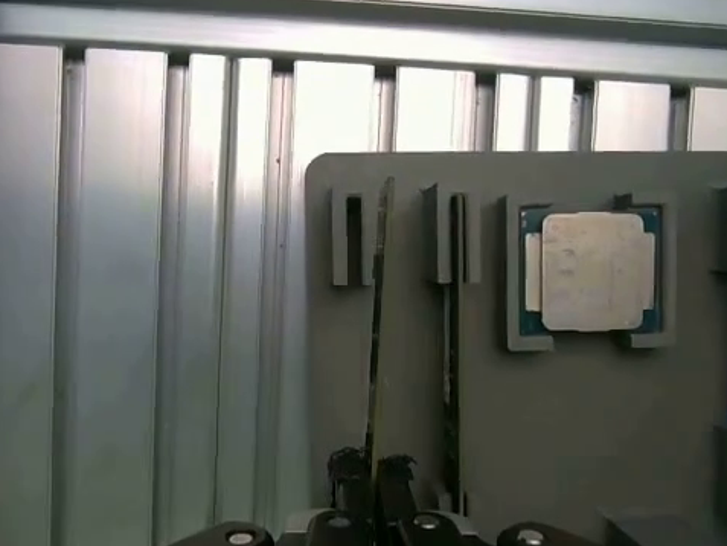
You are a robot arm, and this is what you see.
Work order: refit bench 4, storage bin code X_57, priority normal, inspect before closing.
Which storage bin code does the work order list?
X_57
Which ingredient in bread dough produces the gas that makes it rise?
Yeast
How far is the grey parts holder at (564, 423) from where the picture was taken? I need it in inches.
Approx. 9.2 inches.
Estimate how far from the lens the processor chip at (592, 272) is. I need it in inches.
Approx. 8.7 inches.
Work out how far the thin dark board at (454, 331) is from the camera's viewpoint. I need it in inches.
Approx. 8.3 inches.
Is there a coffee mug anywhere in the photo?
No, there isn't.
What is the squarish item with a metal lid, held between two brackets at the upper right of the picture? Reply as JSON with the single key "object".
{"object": "processor chip"}
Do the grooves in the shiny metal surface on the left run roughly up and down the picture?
Yes, the grooves run roughly vertically.
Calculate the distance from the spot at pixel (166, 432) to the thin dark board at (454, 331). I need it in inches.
Approx. 4.6 inches.
